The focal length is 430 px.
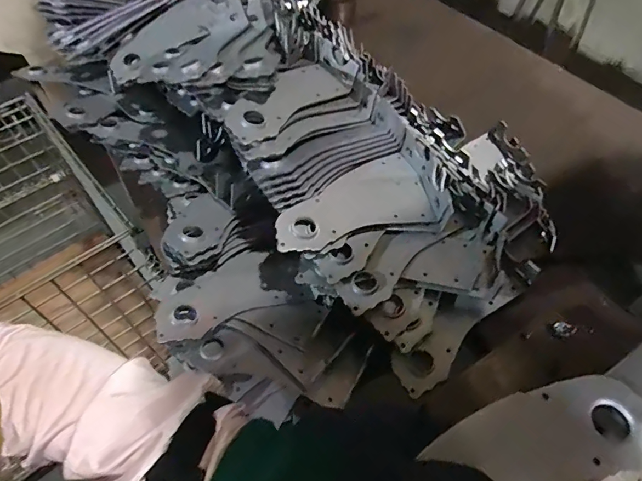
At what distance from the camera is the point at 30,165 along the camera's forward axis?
45.18 inches

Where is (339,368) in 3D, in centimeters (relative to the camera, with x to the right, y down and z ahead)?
(1.8, 12.5, 42.0)

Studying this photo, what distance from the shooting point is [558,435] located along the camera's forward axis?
0.874 feet

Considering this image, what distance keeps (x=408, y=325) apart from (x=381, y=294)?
0.039 metres

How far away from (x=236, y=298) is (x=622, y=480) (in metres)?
0.364

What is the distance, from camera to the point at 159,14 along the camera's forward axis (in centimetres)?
61.7

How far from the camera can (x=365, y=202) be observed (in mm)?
453

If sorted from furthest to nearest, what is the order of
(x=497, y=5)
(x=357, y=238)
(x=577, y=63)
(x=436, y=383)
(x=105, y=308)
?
(x=497, y=5)
(x=577, y=63)
(x=105, y=308)
(x=357, y=238)
(x=436, y=383)

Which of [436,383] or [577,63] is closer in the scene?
[436,383]

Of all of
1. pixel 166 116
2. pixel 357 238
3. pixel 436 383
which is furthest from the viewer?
pixel 166 116

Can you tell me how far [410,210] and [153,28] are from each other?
46.0 centimetres

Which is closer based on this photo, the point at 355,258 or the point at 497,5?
the point at 355,258

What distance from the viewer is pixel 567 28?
115.9 cm

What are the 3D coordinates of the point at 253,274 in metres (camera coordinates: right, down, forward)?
(-0.076, 0.038, 0.483)

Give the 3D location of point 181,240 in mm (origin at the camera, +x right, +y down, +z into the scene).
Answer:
(-143, 0, 442)

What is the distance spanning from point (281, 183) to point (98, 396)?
0.257m

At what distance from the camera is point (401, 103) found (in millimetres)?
604

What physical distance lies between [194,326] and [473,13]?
4.730 feet

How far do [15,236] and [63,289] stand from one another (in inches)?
26.26

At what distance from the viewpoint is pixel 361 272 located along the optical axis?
42.8cm

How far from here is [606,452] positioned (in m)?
0.258

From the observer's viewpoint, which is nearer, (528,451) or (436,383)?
(528,451)

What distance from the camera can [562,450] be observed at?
0.857 feet
